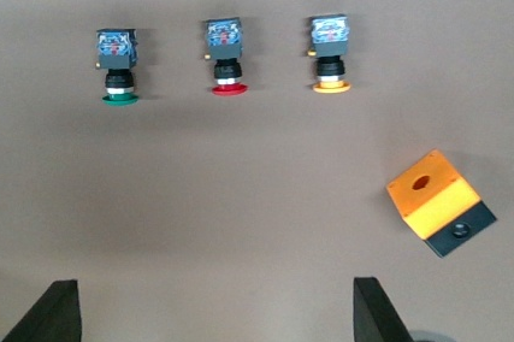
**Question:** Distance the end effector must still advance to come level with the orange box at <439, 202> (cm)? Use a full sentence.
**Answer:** To be level with the orange box at <439, 202>, the gripper must still advance 29 centimetres.

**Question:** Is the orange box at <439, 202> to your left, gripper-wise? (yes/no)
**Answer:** no

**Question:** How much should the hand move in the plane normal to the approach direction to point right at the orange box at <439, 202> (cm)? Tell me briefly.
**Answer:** Move 21 centimetres right and 6 centimetres down.

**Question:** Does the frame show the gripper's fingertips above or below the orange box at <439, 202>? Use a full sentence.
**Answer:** The gripper's fingertips appear below the orange box at <439, 202> in the frame.

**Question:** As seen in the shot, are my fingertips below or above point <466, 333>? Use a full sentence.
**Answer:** The fingertips appear above point <466, 333> in the shot.

